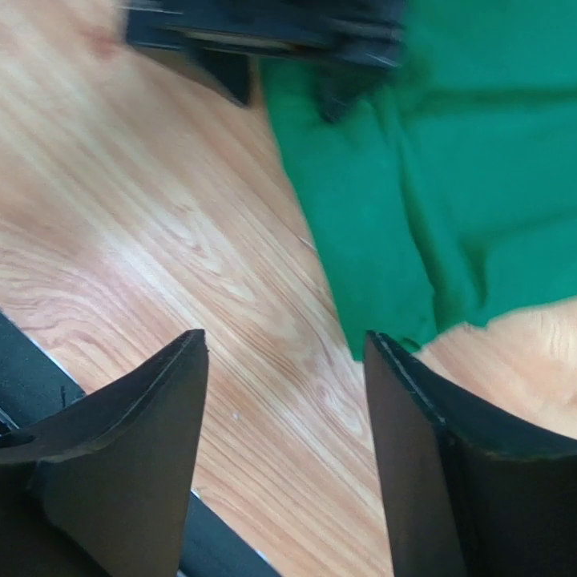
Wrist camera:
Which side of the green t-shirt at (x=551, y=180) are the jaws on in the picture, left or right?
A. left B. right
A

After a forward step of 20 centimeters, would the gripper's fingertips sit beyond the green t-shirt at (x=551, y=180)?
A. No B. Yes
B

